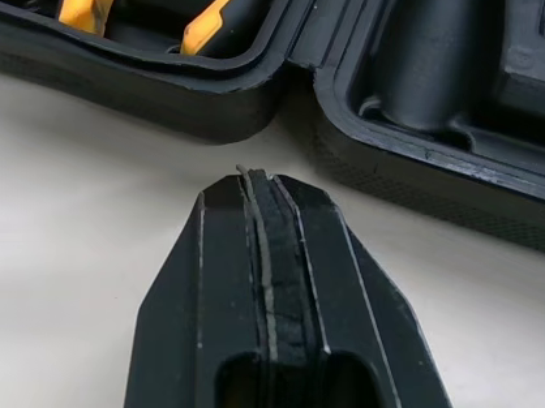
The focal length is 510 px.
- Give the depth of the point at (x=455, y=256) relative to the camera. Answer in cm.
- It's 11.5 centimetres away.
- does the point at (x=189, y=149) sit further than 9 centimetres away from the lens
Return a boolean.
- True
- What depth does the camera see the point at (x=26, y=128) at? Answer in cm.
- Around 13.3 centimetres.
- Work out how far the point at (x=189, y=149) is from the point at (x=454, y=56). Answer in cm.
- Just about 6.8 centimetres.
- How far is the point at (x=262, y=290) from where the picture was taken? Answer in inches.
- Somewhere near 2.4 inches.
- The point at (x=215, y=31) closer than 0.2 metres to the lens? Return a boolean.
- True
